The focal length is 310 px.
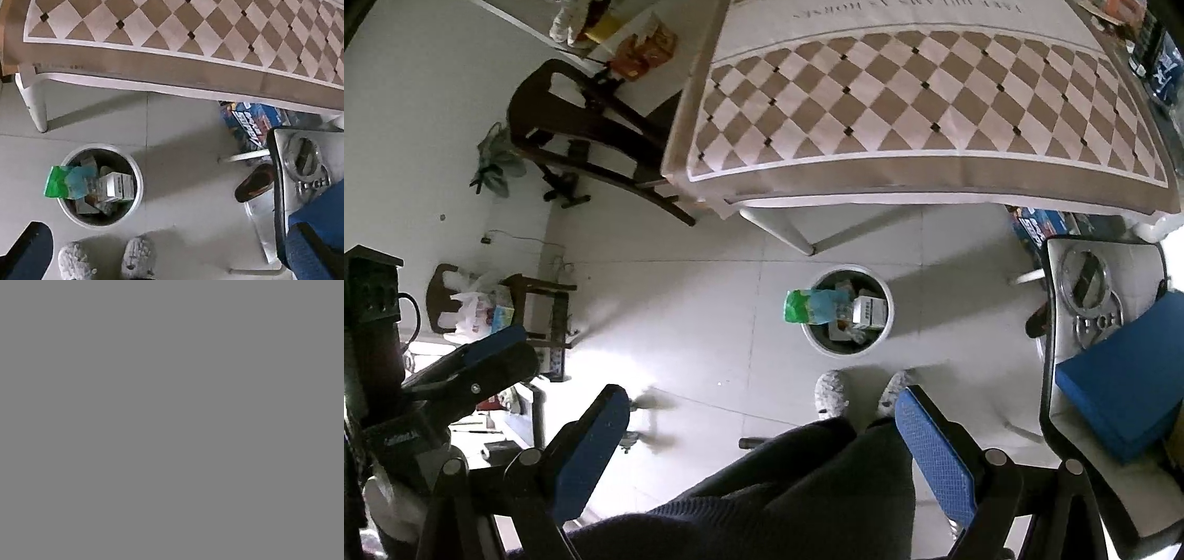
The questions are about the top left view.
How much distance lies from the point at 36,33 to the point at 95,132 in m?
0.739

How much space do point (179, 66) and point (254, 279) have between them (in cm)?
107.3

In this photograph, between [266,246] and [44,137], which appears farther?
[266,246]

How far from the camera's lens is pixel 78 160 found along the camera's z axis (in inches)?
33.79

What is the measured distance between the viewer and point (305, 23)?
59.3 centimetres

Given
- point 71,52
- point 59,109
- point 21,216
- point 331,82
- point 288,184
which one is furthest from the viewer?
point 59,109

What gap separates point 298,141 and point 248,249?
22.72 inches

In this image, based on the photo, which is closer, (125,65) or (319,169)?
(125,65)

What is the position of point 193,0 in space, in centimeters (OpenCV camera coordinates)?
(3.8, -24.3, 49.1)

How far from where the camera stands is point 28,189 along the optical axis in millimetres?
973

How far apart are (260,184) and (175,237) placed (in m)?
0.443

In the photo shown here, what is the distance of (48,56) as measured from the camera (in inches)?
16.10

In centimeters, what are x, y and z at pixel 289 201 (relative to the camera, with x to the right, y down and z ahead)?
(33.9, 17.7, 81.5)

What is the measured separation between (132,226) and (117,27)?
0.810 metres

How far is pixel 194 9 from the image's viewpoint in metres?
0.486

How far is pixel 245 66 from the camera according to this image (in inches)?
19.64

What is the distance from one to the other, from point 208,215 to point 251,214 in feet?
0.660

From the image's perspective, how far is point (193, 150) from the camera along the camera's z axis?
1.227m

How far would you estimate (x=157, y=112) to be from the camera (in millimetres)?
1214

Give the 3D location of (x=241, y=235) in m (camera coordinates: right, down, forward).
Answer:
(0.292, 0.403, 1.211)

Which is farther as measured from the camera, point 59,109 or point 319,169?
point 59,109

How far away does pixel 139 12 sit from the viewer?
1.461 feet

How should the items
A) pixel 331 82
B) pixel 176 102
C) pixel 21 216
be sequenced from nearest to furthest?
pixel 331 82, pixel 21 216, pixel 176 102
